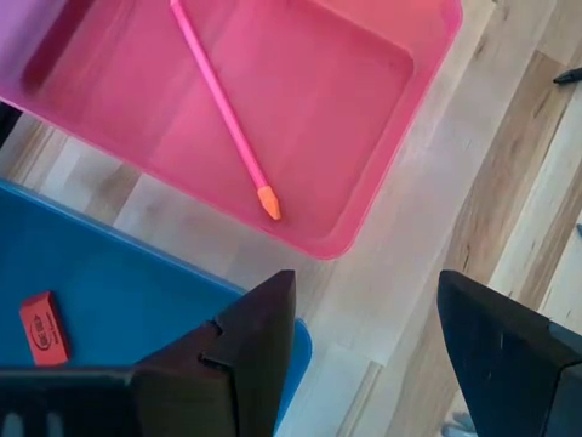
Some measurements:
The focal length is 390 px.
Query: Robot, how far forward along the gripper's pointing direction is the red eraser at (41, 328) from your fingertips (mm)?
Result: 126 mm
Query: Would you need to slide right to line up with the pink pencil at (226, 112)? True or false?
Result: False
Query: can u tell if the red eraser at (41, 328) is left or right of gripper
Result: Left
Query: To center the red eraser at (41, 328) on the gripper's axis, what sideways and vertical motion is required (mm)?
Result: Left by 212 mm, down by 102 mm
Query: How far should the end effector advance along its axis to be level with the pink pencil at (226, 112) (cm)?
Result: 20.2 cm
